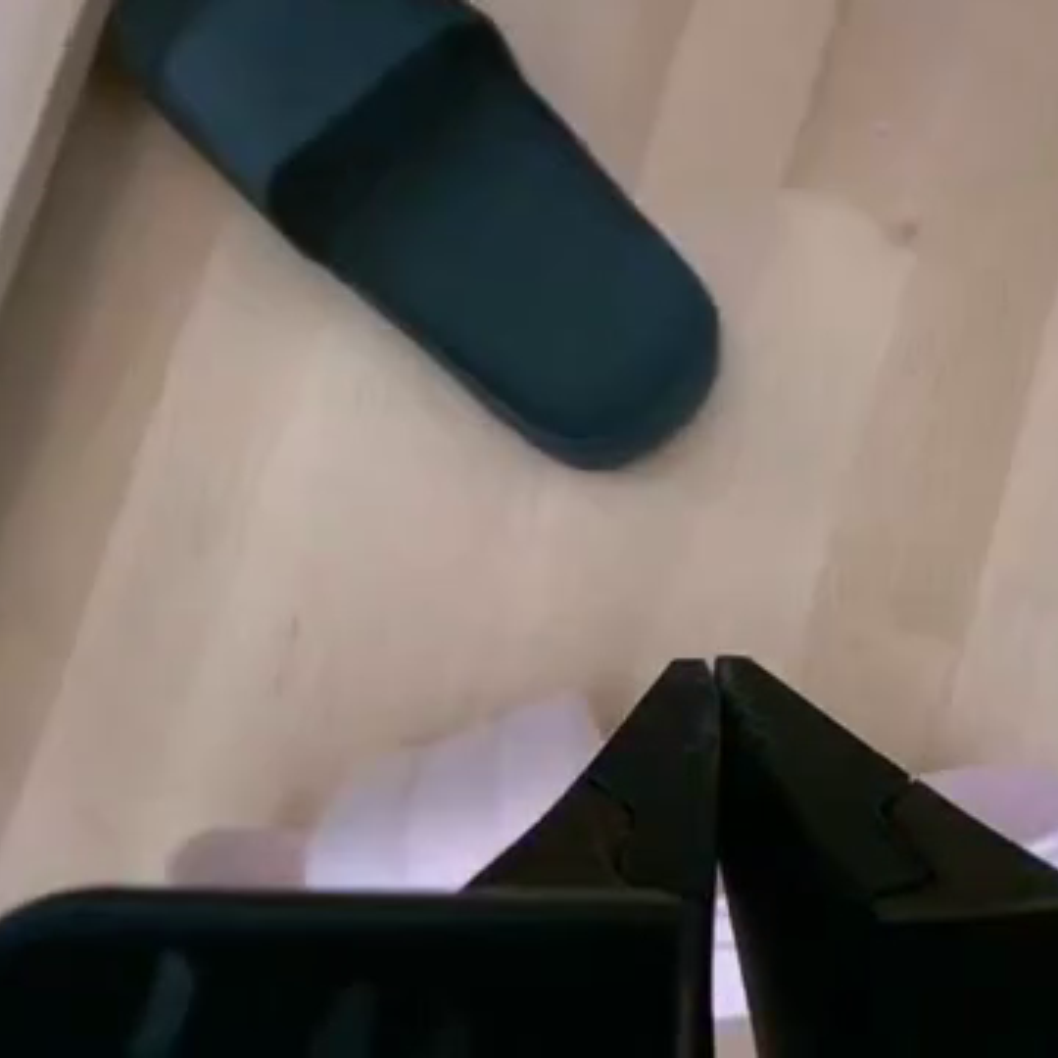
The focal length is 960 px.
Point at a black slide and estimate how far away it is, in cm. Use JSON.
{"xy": [357, 104], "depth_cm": 26.9}
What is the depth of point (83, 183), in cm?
34.0
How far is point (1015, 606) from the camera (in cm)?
30.0
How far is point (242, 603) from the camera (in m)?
0.319
